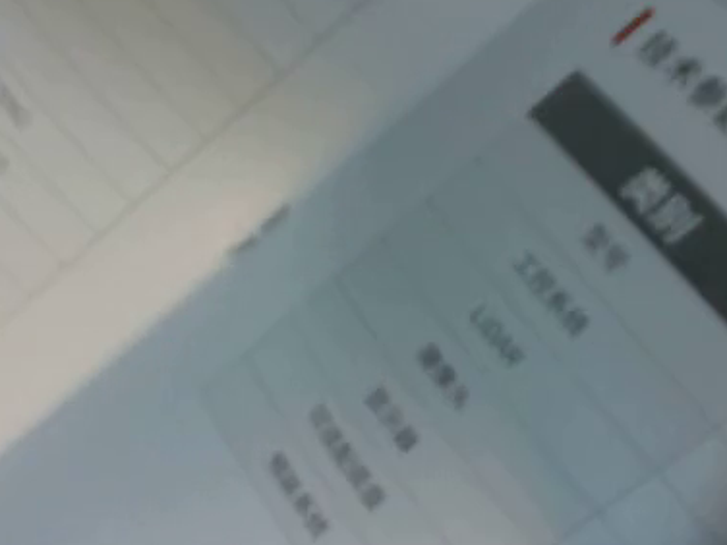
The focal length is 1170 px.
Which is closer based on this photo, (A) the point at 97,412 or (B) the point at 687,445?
(B) the point at 687,445

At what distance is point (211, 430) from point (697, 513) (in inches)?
2.37

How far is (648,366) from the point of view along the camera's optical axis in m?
0.133

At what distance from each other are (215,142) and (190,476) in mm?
45

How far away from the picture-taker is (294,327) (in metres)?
0.150

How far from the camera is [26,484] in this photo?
0.160 metres

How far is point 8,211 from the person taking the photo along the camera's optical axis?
0.163 m

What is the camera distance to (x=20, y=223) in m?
0.163

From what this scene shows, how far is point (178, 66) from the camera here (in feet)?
0.519

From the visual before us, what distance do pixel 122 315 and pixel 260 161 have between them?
0.095ft

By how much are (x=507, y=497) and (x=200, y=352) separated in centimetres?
4.6

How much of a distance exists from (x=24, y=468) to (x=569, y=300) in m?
0.079

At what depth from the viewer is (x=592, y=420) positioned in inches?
5.27

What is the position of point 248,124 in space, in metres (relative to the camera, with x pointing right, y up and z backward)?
(-0.015, 0.020, -0.156)

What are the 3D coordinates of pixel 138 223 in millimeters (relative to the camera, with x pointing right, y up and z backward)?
(-31, 7, -160)

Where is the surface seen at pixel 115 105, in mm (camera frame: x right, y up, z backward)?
(-34, 23, -160)

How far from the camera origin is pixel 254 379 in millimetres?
150

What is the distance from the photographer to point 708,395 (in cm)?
13.0
